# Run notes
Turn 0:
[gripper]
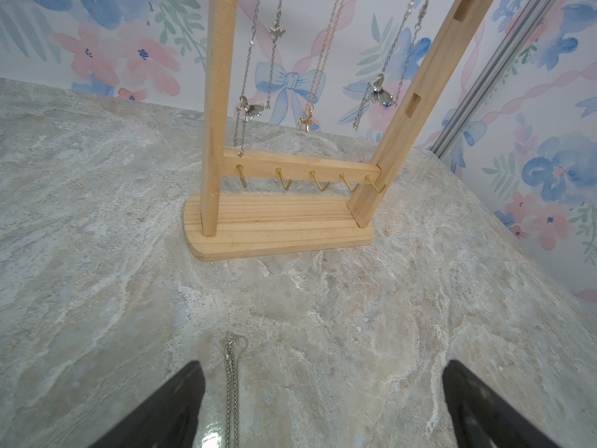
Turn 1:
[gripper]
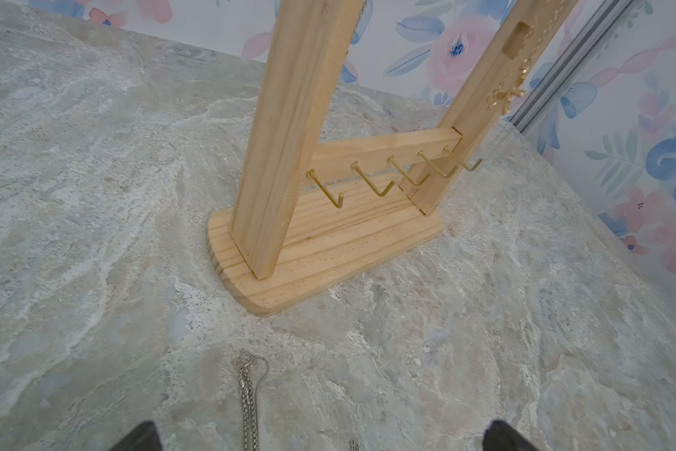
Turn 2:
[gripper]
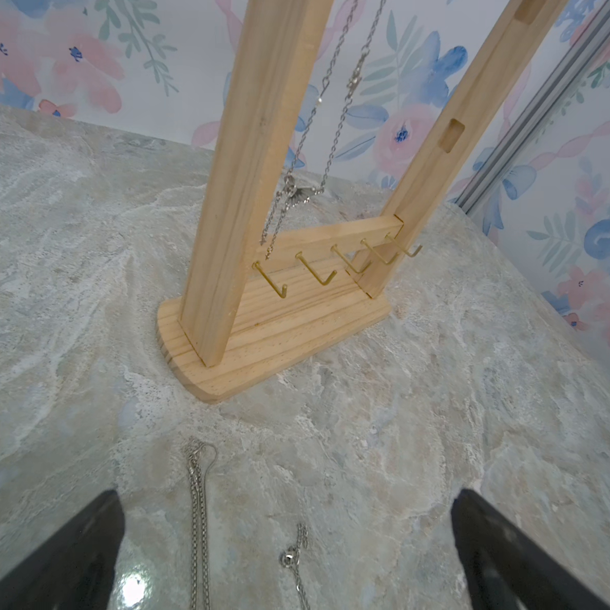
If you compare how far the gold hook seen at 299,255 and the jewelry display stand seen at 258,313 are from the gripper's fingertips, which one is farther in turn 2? the jewelry display stand
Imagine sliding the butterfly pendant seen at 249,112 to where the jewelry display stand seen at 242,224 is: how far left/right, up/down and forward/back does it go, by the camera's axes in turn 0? 1.3 in to the left, 3.5 in down, 3.2 in forward
